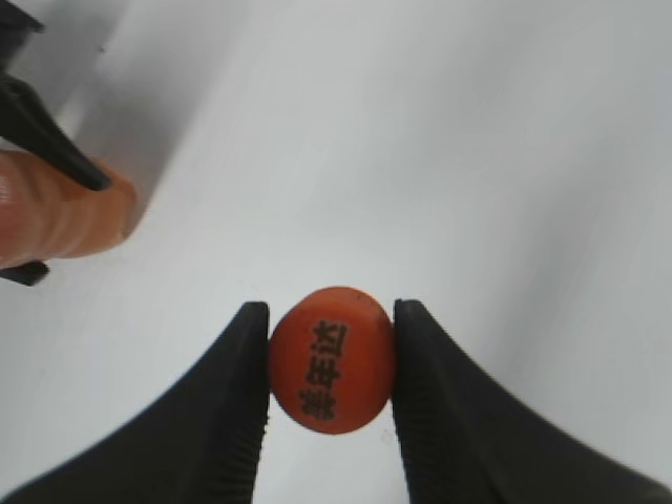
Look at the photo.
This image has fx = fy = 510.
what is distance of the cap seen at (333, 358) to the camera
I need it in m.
Looks like 0.105 meters.

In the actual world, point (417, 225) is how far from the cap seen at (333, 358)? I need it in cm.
Close to 22.0 centimeters.

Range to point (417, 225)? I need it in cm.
It's about 31.8 centimeters away.

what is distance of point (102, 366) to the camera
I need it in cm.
33.4 centimeters from the camera.

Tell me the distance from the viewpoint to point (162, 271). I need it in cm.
32.8 centimeters, roughly.

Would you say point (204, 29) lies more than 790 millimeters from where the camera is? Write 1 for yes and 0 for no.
0

